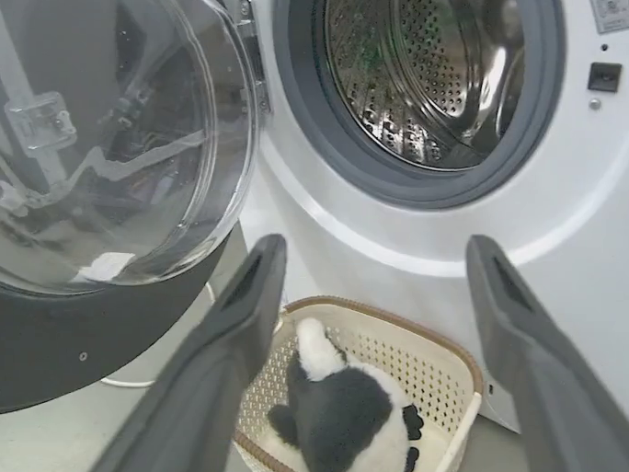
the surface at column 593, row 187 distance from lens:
36 cm.
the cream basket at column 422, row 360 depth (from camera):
59 cm.
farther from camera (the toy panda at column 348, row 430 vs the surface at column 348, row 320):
The surface at column 348, row 320.
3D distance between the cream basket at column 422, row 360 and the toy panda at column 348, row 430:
14 cm.
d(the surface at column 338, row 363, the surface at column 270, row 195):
26 cm.
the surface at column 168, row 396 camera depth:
7 cm.
